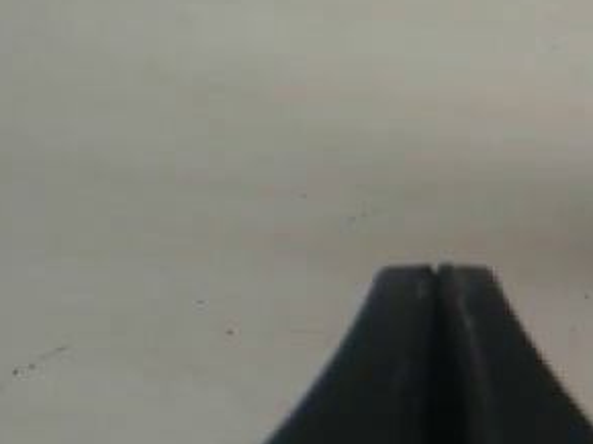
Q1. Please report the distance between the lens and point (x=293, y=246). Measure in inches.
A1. 14.6 in or so.

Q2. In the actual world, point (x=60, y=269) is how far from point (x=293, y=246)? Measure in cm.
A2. Around 7.9 cm.

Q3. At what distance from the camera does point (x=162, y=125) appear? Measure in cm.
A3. It's roughly 42.1 cm from the lens.

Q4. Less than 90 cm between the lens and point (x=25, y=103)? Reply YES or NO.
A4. YES.

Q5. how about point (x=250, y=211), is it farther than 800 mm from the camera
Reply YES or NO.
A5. NO.

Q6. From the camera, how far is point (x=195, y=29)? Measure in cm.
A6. 47.2 cm, roughly.

